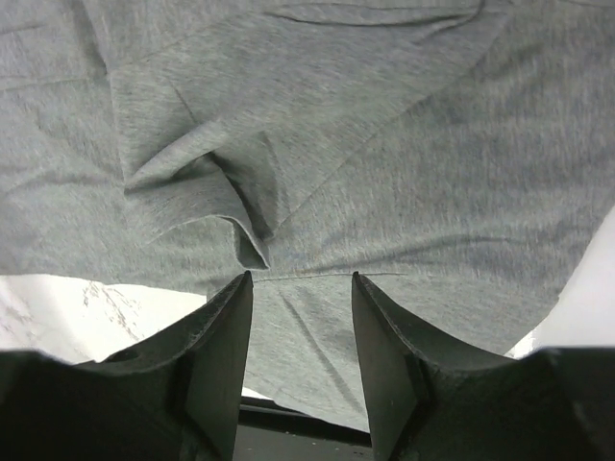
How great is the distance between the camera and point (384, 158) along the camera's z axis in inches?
6.95

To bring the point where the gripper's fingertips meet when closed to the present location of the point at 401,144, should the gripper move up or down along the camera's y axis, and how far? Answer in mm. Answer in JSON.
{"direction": "up", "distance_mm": 60}

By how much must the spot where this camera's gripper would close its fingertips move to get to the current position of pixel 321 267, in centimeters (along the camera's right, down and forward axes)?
(1.1, 0.0, 7.4)

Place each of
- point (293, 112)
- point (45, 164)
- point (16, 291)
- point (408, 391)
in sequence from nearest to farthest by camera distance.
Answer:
point (408, 391) → point (293, 112) → point (45, 164) → point (16, 291)

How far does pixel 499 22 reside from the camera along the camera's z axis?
0.459 ft

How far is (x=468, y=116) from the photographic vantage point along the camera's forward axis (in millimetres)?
156

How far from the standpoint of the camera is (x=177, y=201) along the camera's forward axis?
0.196 m

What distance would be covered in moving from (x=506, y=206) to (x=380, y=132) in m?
0.066

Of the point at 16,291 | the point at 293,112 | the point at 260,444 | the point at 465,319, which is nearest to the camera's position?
the point at 293,112

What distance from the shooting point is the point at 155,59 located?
0.190 metres

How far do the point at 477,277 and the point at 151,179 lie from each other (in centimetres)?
18.0

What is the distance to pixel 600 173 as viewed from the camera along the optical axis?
14.8 cm

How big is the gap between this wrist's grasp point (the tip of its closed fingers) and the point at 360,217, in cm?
6.2

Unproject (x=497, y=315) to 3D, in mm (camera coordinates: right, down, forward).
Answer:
(101, 44, 197)

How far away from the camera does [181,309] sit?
0.295 meters

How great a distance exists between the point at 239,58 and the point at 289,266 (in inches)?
4.66

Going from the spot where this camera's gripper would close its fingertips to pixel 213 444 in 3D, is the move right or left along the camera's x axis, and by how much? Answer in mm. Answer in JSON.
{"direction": "left", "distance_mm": 20}

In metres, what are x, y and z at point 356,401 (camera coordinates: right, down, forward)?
(0.037, 0.125, 0.274)

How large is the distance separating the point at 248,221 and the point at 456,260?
0.356 feet

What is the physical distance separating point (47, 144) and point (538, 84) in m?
0.286

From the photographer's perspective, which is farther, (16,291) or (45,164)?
(16,291)

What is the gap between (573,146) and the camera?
14.7cm

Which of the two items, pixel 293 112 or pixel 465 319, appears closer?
pixel 293 112

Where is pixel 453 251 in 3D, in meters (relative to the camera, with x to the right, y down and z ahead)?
(0.074, 0.010, 0.188)

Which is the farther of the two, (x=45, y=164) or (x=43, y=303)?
(x=43, y=303)

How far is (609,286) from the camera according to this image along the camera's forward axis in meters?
0.172

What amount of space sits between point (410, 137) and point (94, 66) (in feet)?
0.579
